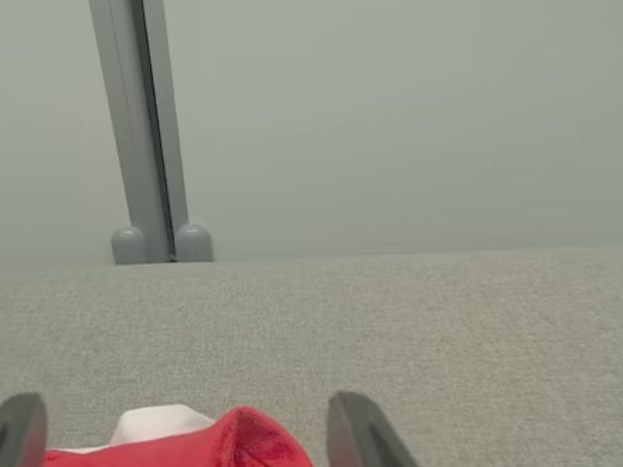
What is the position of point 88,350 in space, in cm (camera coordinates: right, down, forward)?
(-11.2, 5.8, 33.7)

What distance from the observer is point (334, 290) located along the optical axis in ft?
1.32

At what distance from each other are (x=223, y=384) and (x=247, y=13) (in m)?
0.44

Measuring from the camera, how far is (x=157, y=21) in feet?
2.17

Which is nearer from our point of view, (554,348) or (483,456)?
(483,456)

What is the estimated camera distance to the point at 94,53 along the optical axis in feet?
2.21

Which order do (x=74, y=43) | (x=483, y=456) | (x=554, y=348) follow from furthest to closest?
(x=74, y=43)
(x=554, y=348)
(x=483, y=456)

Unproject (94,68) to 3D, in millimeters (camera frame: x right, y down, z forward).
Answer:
(-210, -159, 680)

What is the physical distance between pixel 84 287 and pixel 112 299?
2.5 cm

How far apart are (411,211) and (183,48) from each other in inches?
10.95

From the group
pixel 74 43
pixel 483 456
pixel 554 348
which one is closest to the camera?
pixel 483 456

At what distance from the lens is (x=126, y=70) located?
2.248 ft

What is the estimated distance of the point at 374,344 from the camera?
34.1cm

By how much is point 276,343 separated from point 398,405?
0.07 meters

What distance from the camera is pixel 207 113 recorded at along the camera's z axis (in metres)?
0.70

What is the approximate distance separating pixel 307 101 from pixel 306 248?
15.7 centimetres

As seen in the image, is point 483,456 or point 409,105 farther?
point 409,105

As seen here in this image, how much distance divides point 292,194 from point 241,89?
0.389ft

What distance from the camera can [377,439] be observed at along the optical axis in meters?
0.09

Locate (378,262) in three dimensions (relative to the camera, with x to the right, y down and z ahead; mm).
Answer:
(39, 19, 444)

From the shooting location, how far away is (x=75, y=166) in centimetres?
72.4

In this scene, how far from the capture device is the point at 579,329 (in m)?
0.36

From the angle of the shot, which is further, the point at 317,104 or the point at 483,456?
the point at 317,104
